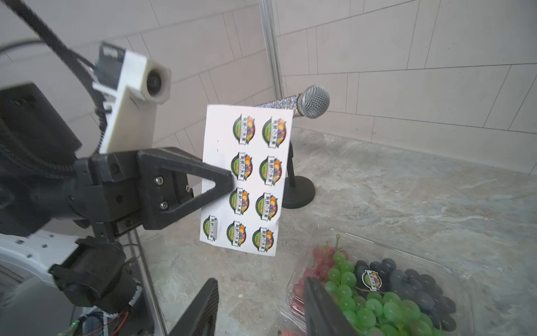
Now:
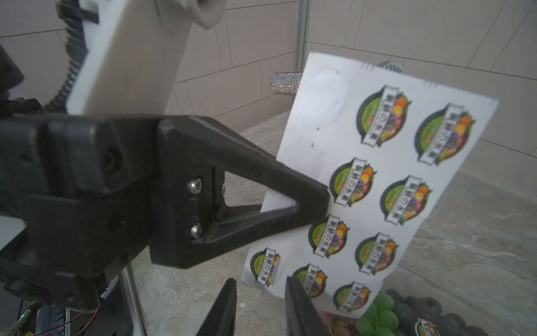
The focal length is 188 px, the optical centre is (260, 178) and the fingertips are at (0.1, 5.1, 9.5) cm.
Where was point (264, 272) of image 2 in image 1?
[211, 232]
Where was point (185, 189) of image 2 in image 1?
[153, 182]
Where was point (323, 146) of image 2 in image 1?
[222, 149]
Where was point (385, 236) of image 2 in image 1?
[268, 194]
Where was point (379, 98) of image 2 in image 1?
[240, 120]
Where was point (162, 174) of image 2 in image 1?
[141, 176]
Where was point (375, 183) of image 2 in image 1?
[253, 164]
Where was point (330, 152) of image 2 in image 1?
[226, 151]
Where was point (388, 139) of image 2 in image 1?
[250, 139]
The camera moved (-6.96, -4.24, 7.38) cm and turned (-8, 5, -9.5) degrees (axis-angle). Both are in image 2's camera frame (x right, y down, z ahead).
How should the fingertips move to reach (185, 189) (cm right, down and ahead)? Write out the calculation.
Match in image 1: (153, 182)
Lens distortion: small
Without the rotation = (153, 182) rotated by (8, -5, 9.5) degrees = (132, 135)
Disparity in y = 135 − 189 = -54 px
Pixels from centre = 135 − 178 = -43 px
Depth = (focal length × move down − pixels from centre × move ahead) ÷ disparity = (188 × (-4.24) − (-43) × 7.38) ÷ (-54) = (-797.12 − (-317.34)) ÷ (-54) = -479.78 ÷ (-54) = 8.9 cm
Right of the camera = (x − centre x) × depth ÷ focal length = (185 − 260) × 8.9 ÷ 188 = -3.6 cm
Down from the camera = (y − centre y) × depth ÷ focal length = (189 − 178) × 8.9 ÷ 188 = 0.5 cm
From the fingertips = (right, down, depth) − fingertips = (-3.6, 0.5, 8.9) − (0.1, 5.1, 9.5) = (-3.7, -4.6, -0.6) cm
Between the fingers? no
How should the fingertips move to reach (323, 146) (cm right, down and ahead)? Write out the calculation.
Match in image 1: (222, 149)
Lens distortion: small
Without the rotation = (222, 149) rotated by (8, -5, 9.5) degrees = (211, 113)
Disparity in x = 211 − 323 = -112 px
Pixels from centre = 211 − 260 = -49 px
Depth = (focal length × move right − pixels from centre × move ahead) ÷ disparity = (188 × (-6.96) − (-49) × 7.38) ÷ (-112) = (-1308.48 − (-361.62)) ÷ (-112) = -946.86 ÷ (-112) = 8.5 cm
Right of the camera ≈ 2.9 cm
Down from the camera ≈ -1.3 cm
From the fingertips = (right, down, depth) − fingertips = (2.9, -1.3, 8.5) − (0.1, 5.1, 9.5) = (2.8, -6.4, -1.0) cm
Between the fingers? no
